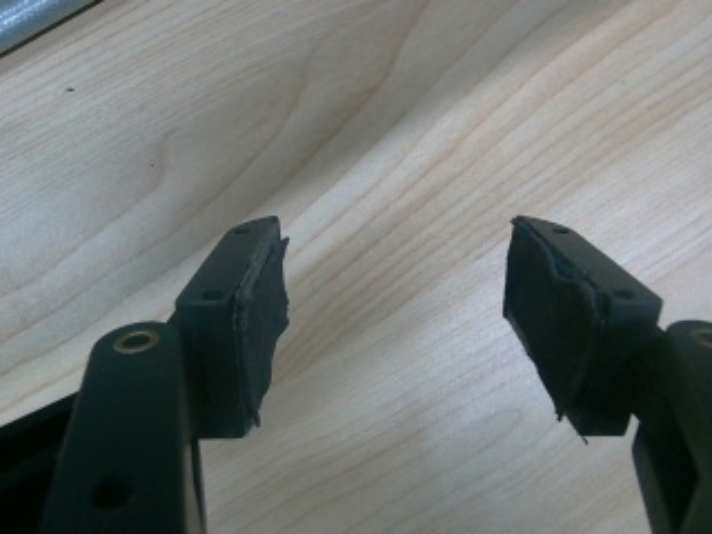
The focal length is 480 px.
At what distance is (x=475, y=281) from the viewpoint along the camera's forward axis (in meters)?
0.153

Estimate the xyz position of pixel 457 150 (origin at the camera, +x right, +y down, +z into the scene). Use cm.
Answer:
(3.3, -3.8, 15.5)

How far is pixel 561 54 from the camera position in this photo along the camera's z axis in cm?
15.8

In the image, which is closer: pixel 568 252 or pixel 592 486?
pixel 568 252

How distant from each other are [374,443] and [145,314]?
0.081 meters

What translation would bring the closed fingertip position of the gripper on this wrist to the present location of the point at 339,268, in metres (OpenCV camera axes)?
(-0.017, -0.002, 0.041)

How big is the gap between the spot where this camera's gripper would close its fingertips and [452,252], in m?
0.047

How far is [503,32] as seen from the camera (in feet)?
0.519

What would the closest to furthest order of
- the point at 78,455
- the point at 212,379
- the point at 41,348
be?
the point at 78,455
the point at 212,379
the point at 41,348

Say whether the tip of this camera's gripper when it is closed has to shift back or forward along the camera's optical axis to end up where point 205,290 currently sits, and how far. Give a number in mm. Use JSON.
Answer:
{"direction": "back", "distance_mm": 31}

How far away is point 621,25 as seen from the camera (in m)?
0.160

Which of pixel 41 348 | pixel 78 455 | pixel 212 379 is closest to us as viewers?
pixel 78 455

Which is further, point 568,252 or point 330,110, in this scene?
point 330,110

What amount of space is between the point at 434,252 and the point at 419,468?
67mm

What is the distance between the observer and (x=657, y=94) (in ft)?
0.521

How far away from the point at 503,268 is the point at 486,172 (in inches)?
1.24

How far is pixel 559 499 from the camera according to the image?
15.0 centimetres

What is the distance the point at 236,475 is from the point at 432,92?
0.443ft

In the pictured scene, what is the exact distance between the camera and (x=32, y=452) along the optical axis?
0.069 metres

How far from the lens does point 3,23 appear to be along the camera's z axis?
146mm

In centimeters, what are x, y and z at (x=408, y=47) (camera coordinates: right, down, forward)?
(1.7, -7.2, 15.7)

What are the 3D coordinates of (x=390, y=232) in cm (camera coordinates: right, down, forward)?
(1.1, -1.1, 15.3)

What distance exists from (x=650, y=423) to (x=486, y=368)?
7.8 cm

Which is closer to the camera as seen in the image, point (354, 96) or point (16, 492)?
point (16, 492)

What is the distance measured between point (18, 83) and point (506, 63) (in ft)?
0.510

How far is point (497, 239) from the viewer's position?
0.154 meters

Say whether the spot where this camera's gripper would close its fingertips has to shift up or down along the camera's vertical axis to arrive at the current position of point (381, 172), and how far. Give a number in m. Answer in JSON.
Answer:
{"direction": "up", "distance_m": 0.032}
